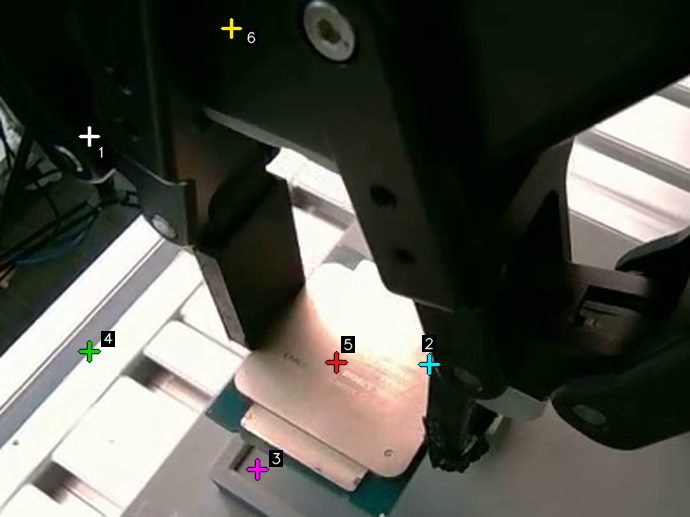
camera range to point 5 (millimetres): 153
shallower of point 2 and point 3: point 2
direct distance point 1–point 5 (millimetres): 69
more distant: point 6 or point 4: point 4
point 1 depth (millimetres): 113
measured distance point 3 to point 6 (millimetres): 126
